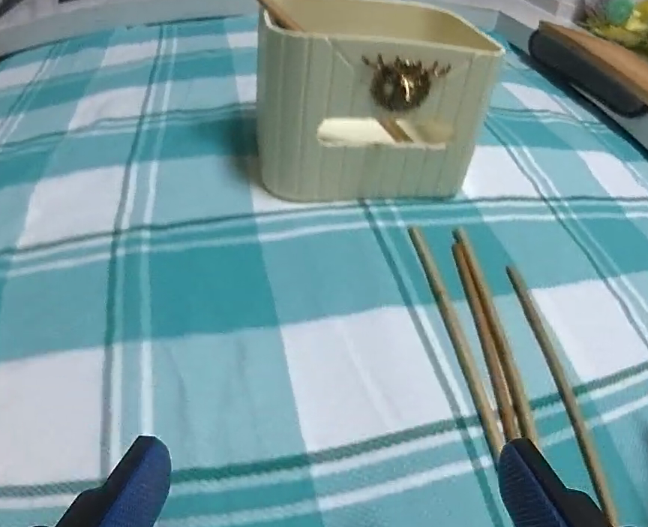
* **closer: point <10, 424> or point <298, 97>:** Point <10, 424>.
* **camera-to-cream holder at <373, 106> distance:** 28 centimetres.
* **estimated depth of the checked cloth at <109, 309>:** 25 centimetres.
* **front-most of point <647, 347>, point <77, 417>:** Point <77, 417>.
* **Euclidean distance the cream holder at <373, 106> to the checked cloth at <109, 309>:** 20 centimetres.
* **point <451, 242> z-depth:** 32 centimetres.
